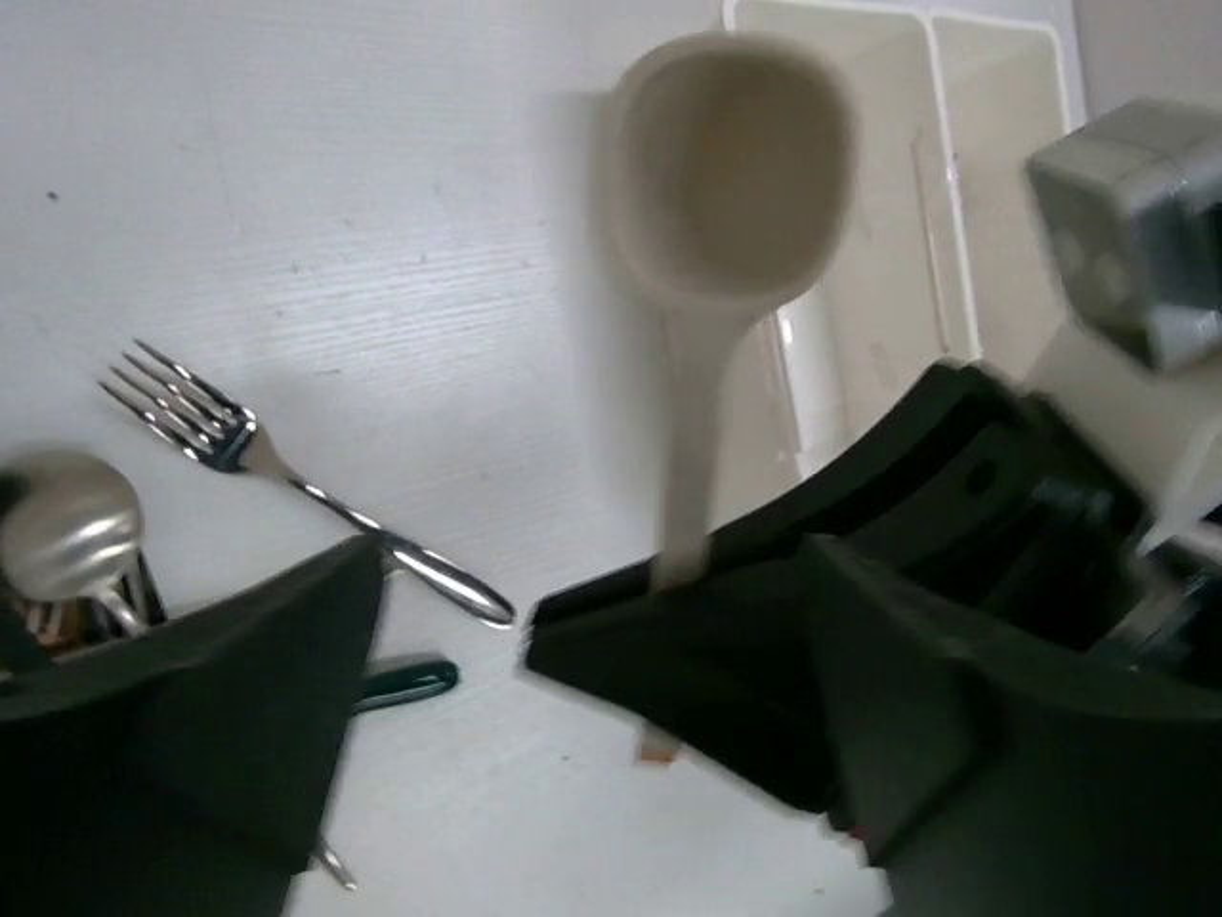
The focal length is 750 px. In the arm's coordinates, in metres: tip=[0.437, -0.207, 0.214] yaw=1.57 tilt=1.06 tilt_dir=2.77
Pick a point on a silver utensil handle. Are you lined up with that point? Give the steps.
Silver utensil handle: at (440, 574)
Going straight down, the gripper lands at: (352, 531)
Gap right in the image ≈ 0.039 m
Gap up in the image ≈ -0.020 m
Image right, in the arm's axes = (cos(yaw), sin(yaw)) = (cos(1.57), sin(1.57)) = (0.001, 1.000)
Image up, in the arm's axes = (-sin(yaw), cos(yaw)) = (-1.000, 0.001)
Move = gap right × image right + gap up × image up = 0.039 × (0.001, 1.000) + (-0.020) × (-1.000, 0.001) = (0.020, 0.039) m
New position = tip + move = (0.437, -0.207) + (0.020, 0.039) = (0.457, -0.168) m
Length of the move = √(0.020² + 0.039²) = 0.044 m
Lined up (within 0.02 m)? 0.044 ≥ 0.02, so no
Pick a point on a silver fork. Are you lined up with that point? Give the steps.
Silver fork: at (188, 411)
Going straight down, the gripper lands at: (352, 531)
Gap right in the image ≈ -0.062 m
Gap up in the image ≈ 0.047 m
Image right, in the arm's axes = (cos(yaw), sin(yaw)) = (cos(1.57), sin(1.57)) = (0.001, 1.000)
Image up, in the arm's axes = (-sin(yaw), cos(yaw)) = (-1.000, 0.001)
Move = gap right × image right + gap up × image up = -0.062 × (0.001, 1.000) + 0.047 × (-1.000, 0.001) = (-0.047, -0.062) m
New position = tip + move = (0.437, -0.207) + (-0.047, -0.062) = (0.390, -0.269) m
Length of the move = √((-0.047)² + (-0.062)²) = 0.078 m
Lined up (within 0.02 m)? 0.078 ≥ 0.02, so no
